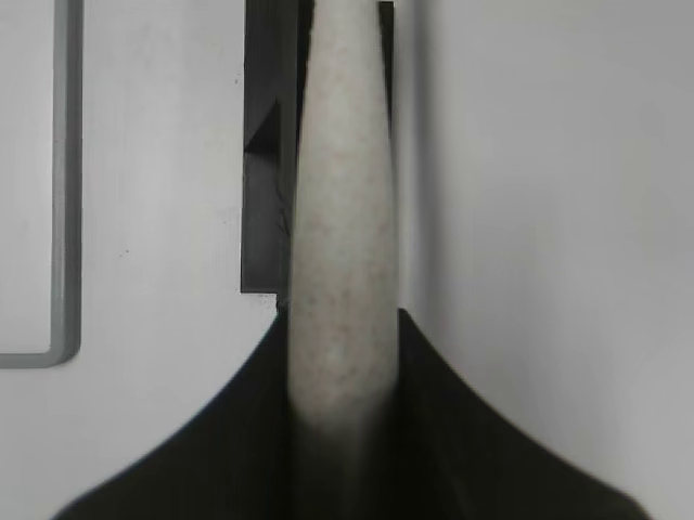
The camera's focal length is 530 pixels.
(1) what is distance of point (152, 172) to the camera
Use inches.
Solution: approx. 11.1 inches
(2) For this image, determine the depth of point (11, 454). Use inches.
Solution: approx. 11.0 inches
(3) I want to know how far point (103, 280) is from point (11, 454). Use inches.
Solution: approx. 4.0 inches
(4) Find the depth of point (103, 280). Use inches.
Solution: approx. 11.1 inches
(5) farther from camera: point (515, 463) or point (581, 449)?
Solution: point (581, 449)
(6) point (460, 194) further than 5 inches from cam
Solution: yes
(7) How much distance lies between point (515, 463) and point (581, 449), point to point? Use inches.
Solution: approx. 10.6 inches
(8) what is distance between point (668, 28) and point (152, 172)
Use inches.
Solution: approx. 11.5 inches
